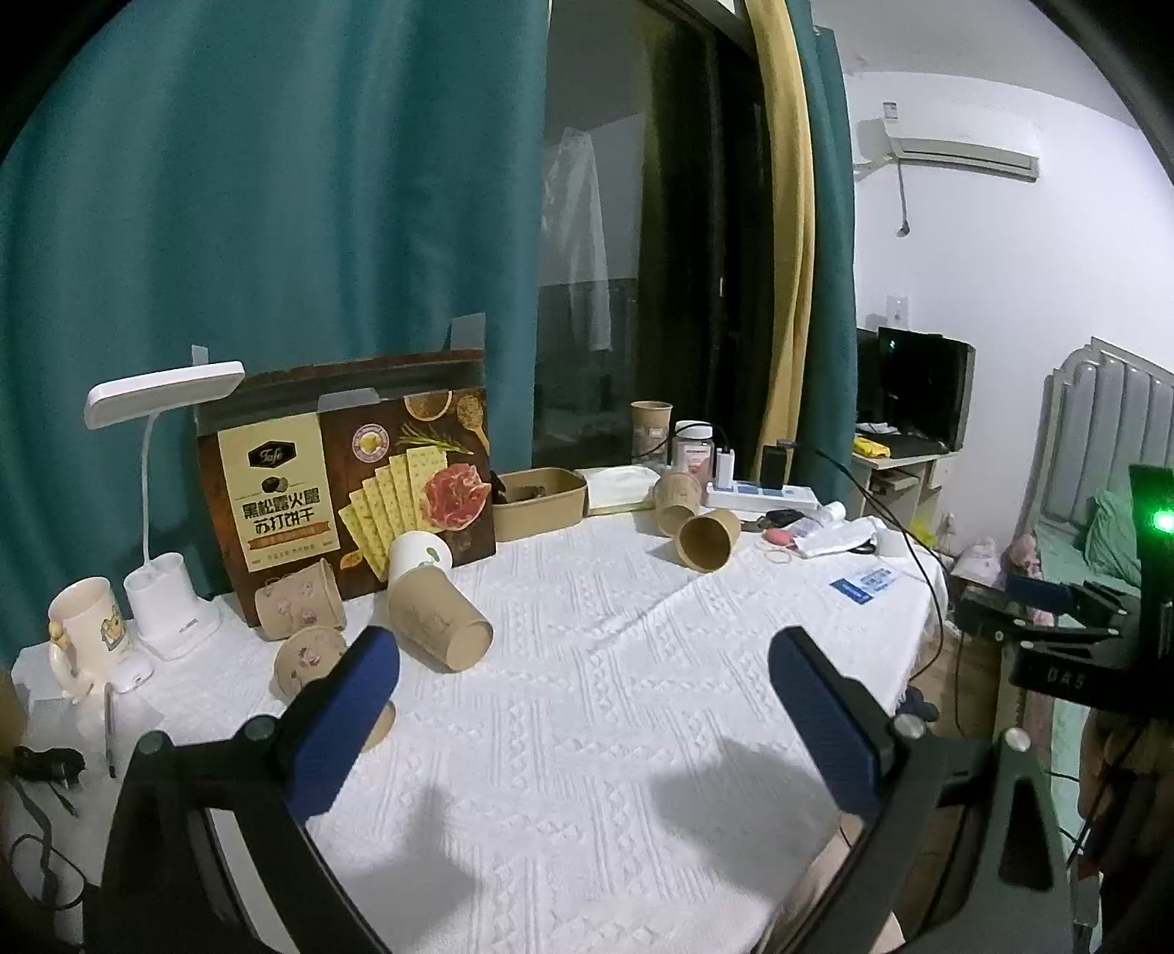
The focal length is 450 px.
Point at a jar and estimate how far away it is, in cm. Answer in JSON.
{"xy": [690, 435], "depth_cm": 74.7}
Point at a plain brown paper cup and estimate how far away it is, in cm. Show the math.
Pixel: (706, 538)
Edges: (693, 569), (719, 509)
Span in the image = √((719 - 693)² + (569 - 509)²) = 65 px
Physical span ≈ 8.0 cm
Distance = focal length × physical span / span in the image = 450 × 8.0 / 65 = 55.4 cm
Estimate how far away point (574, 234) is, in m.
1.37
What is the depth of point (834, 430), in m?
1.05
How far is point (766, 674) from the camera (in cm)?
35.8
